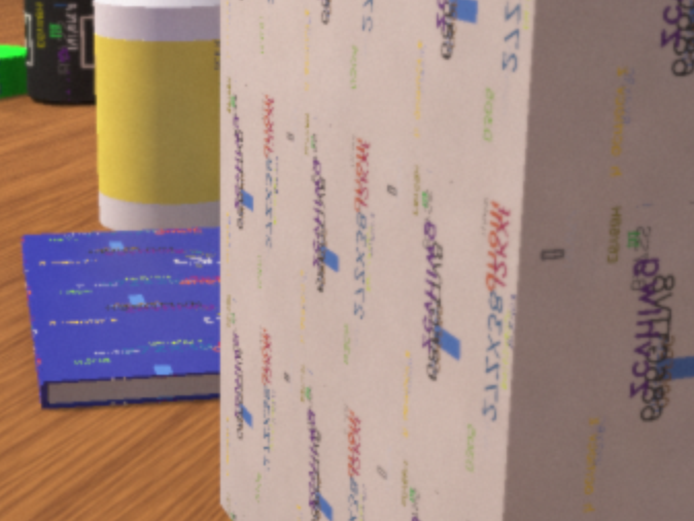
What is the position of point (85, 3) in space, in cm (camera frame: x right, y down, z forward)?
(-17.9, -17.6, 96.5)

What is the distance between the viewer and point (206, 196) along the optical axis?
25.34 inches

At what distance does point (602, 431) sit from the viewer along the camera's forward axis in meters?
0.22

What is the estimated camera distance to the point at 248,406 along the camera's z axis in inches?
13.46

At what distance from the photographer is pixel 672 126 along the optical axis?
8.39 inches

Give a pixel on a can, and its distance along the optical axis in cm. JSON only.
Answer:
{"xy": [64, 7], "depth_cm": 96.2}

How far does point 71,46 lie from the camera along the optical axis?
3.180ft

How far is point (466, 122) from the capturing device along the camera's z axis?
0.728ft

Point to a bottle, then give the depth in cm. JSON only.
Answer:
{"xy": [159, 75], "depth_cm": 62.3}

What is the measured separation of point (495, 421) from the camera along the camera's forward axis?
220 mm

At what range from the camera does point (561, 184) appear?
0.21m
